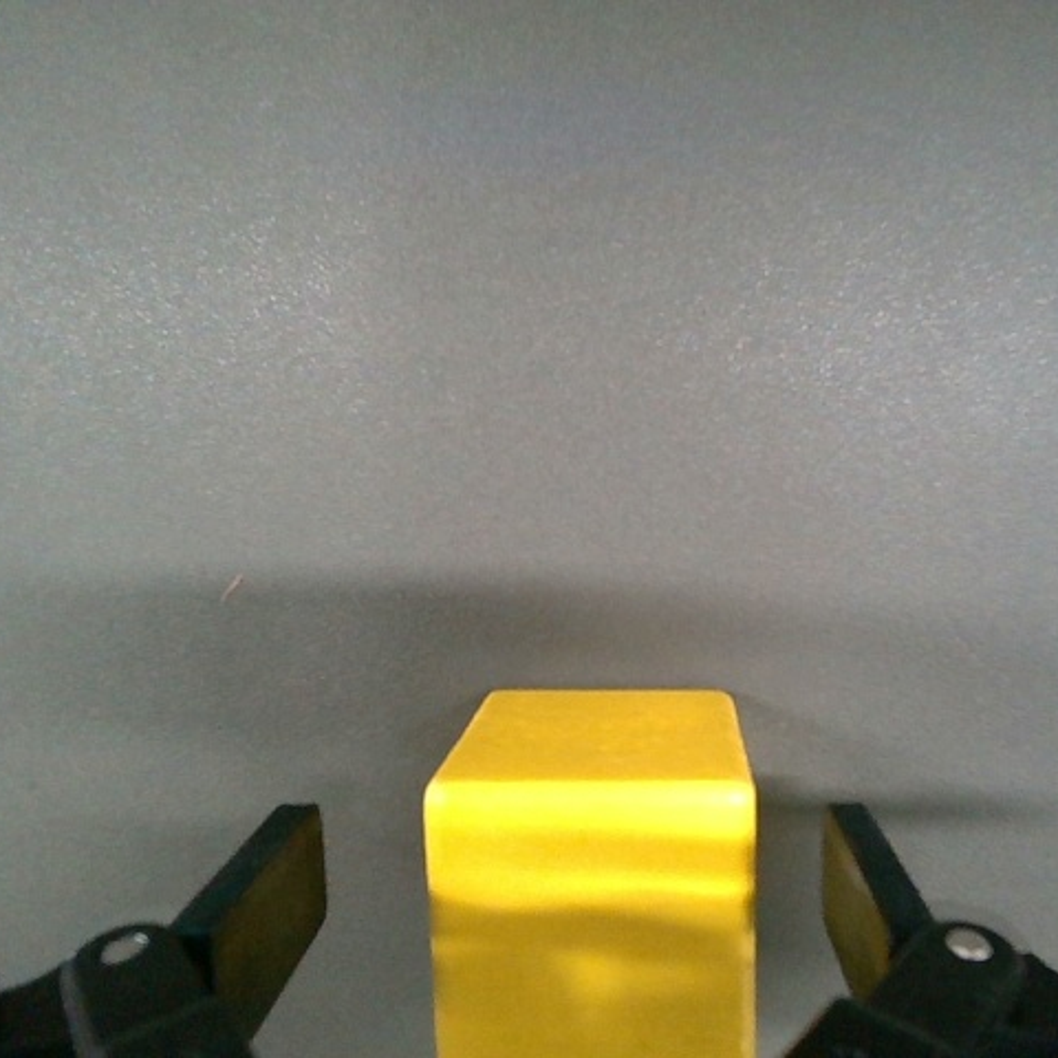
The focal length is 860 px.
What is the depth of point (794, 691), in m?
0.172
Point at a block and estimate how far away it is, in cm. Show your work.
Location: (589, 871)
Edges: (426, 873), (754, 873)
Apparent span = 754 - 426 = 328 px
True span: about 4.5 cm
Depth = focal length * true span / apparent span = 860 * 4.5 / 328 = 11.8 cm
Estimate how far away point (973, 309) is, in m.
0.165
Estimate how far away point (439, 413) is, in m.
0.171
